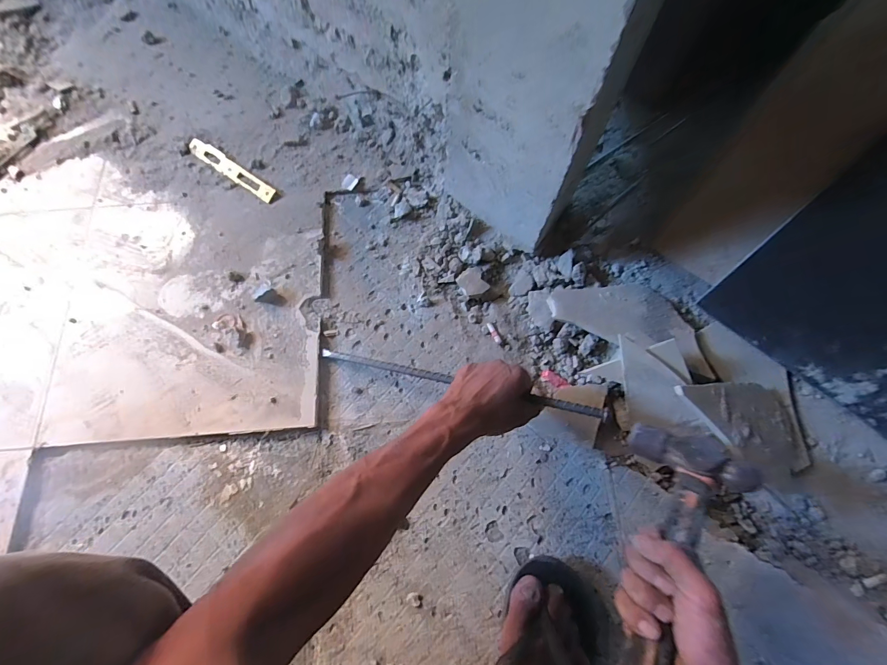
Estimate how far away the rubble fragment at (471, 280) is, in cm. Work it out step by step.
Edges: (464, 270), (481, 296)
True span ≈ 4.9 cm
Span in pixels = √((481 - 464)² + (296 - 270)²) = 31 px
Focal length ≈ 380 px
Depth = focal length × true span / span in pixels = 380 × 4.9 / 31 = 60.1 cm
